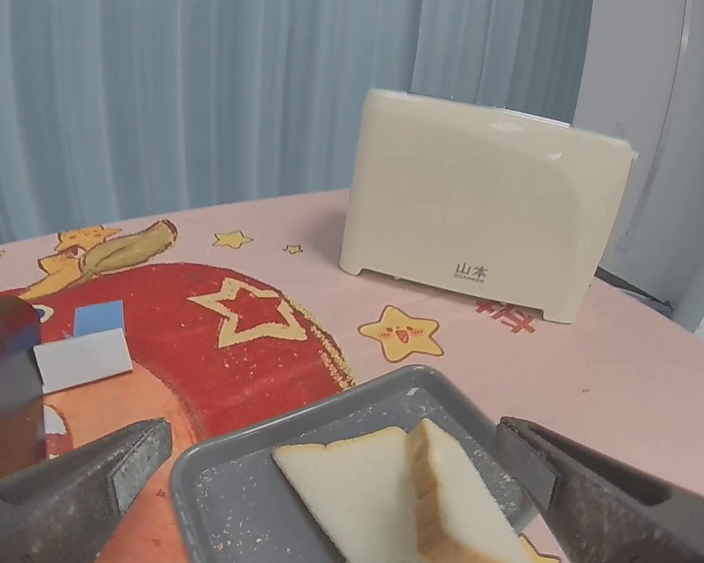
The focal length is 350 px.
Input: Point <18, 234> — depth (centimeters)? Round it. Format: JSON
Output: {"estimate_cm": 62}
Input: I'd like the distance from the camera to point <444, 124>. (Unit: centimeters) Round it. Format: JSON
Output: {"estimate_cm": 23}
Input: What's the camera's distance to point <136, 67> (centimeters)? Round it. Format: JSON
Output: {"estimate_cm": 61}
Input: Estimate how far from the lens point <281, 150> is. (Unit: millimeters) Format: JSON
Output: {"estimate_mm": 995}
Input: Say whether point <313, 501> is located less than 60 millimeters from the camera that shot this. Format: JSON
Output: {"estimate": false}
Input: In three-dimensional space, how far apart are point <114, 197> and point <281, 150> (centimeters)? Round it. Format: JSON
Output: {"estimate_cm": 50}
